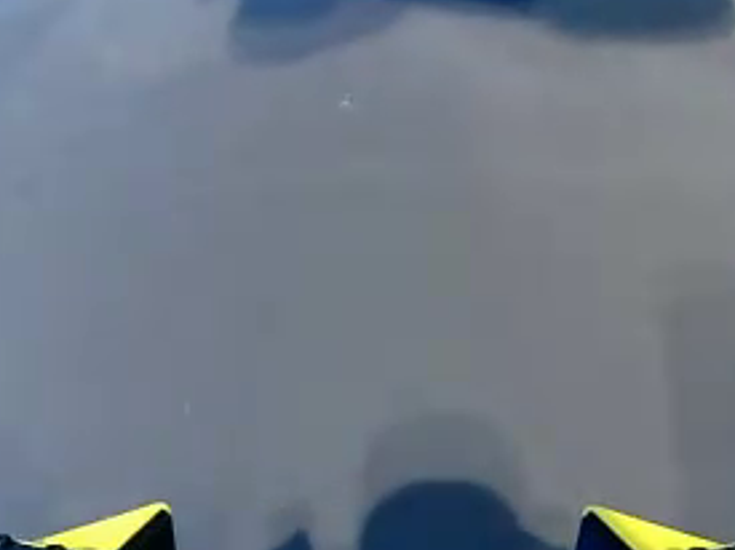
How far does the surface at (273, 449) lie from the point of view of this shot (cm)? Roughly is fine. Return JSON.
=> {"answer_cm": 23}
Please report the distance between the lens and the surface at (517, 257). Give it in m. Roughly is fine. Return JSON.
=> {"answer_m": 0.25}
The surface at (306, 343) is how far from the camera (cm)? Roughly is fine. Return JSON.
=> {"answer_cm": 25}
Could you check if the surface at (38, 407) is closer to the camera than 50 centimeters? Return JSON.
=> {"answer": true}
